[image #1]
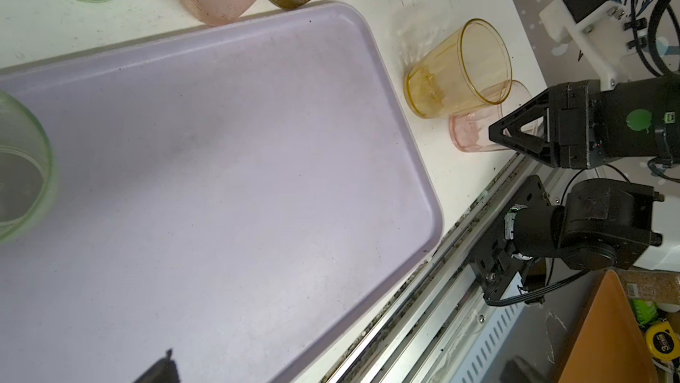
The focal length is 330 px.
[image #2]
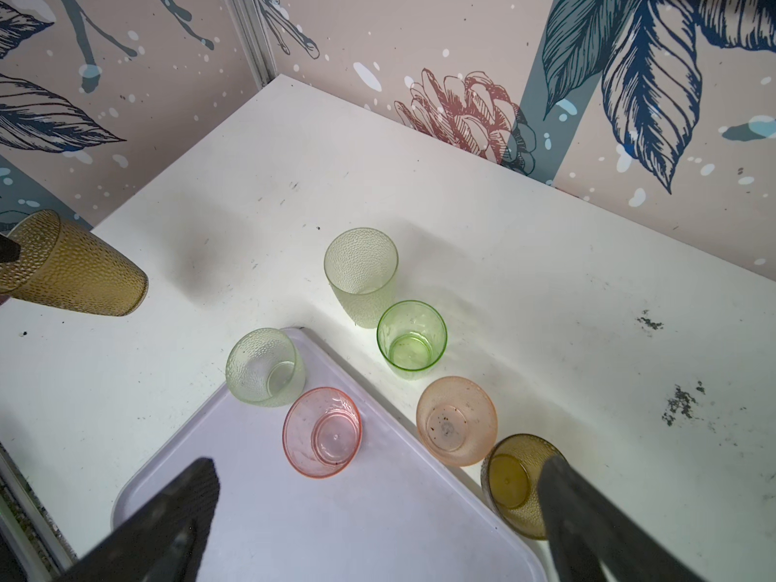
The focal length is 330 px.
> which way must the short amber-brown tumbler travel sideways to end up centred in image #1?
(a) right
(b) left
(b) left
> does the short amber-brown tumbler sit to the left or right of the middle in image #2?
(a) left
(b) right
(a) left
